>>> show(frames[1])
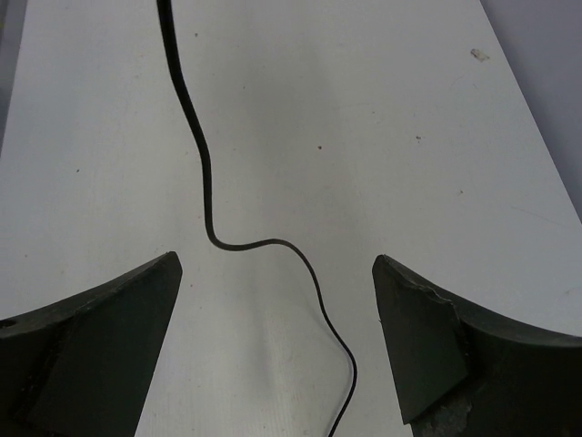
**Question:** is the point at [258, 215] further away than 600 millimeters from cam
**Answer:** No

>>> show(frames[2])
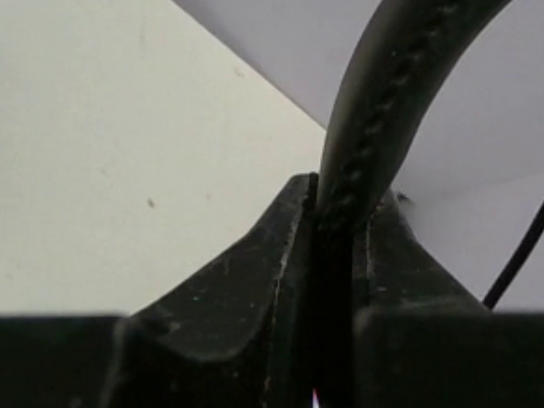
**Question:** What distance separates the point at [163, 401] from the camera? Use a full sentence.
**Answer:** The camera sees the point at [163, 401] at a depth of 48 millimeters.

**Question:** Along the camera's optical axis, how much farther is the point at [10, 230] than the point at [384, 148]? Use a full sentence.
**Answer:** Depth-wise, the point at [10, 230] exceeds the point at [384, 148] by 464 millimeters.

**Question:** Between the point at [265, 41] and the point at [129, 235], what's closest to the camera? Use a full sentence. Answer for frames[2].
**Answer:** Of the two, the point at [265, 41] and the point at [129, 235], the one nearest the camera is the point at [129, 235].

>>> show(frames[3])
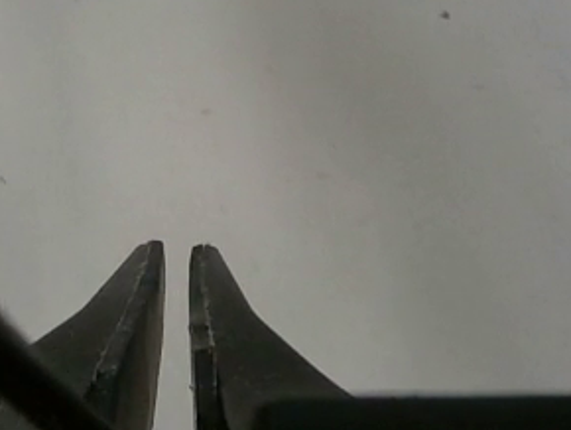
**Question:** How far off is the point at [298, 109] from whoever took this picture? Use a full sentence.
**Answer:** Seen from the camera, the point at [298, 109] lies at a depth of 435 millimeters.

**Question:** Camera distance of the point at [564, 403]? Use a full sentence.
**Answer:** The point at [564, 403] appears at a camera distance of 36 millimeters.

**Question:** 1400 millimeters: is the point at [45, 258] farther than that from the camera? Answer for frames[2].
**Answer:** No

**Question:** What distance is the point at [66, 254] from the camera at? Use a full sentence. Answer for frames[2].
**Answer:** The range from the camera to the point at [66, 254] is 605 millimeters.

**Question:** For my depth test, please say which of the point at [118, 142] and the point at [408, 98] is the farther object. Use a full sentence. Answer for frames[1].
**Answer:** Between the point at [118, 142] and the point at [408, 98], the greater distance from the camera belongs to the point at [408, 98].

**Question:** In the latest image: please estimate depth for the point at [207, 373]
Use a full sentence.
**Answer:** Seen from the camera, the point at [207, 373] lies at a depth of 89 millimeters.

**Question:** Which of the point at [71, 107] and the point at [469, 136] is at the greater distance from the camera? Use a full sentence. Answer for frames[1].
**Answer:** Between the point at [71, 107] and the point at [469, 136], the greater distance from the camera belongs to the point at [469, 136].

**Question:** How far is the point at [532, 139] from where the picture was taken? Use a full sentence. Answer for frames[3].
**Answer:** In camera coordinates, the point at [532, 139] has a depth of 402 millimeters.

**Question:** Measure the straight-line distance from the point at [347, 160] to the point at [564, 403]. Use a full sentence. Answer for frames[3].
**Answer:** Going straight from the point at [347, 160] to the point at [564, 403] covers 380 millimeters.

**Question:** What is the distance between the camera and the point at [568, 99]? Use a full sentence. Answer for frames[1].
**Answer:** The camera sees the point at [568, 99] at a depth of 492 millimeters.

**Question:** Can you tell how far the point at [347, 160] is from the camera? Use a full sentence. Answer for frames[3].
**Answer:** The point at [347, 160] is at a depth of 413 millimeters.

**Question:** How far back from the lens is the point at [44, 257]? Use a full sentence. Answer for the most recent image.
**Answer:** The distance between the lens and the point at [44, 257] is 414 millimeters.

